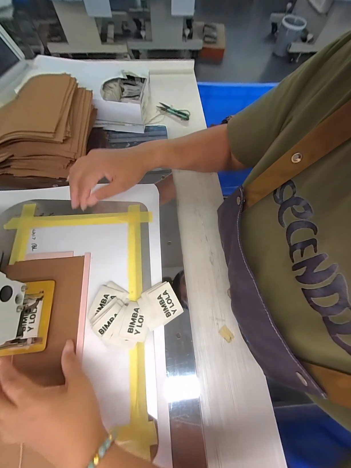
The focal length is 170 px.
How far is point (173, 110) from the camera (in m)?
0.478
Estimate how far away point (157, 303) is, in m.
0.289
